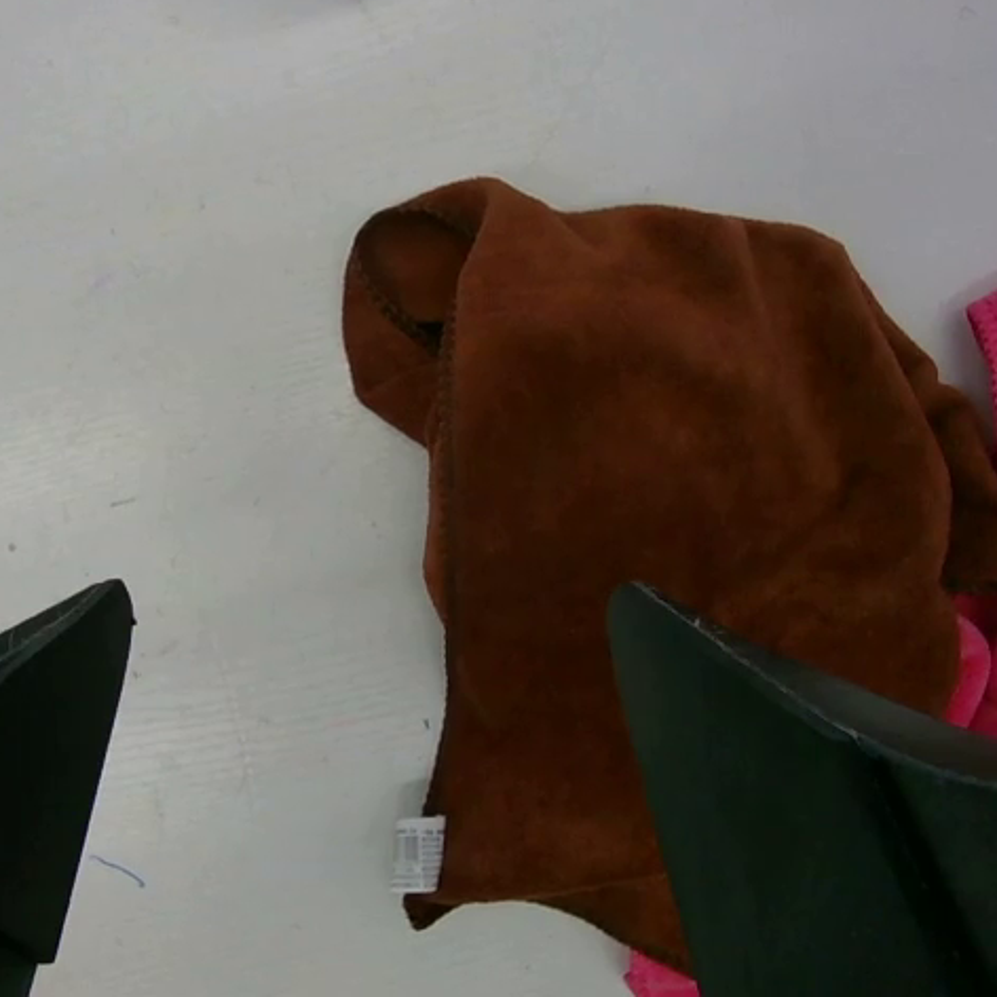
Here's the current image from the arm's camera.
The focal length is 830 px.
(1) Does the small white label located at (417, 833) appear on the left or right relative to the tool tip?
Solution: Right.
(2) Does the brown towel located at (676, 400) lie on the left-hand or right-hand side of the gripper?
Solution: Right.
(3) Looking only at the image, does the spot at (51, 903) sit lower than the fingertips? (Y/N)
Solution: Y.
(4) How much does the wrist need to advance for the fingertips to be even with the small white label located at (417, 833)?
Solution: 15 millimeters.
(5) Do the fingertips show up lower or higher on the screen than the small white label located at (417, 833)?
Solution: Higher.
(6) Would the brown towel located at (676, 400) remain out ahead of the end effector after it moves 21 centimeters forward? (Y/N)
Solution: N.
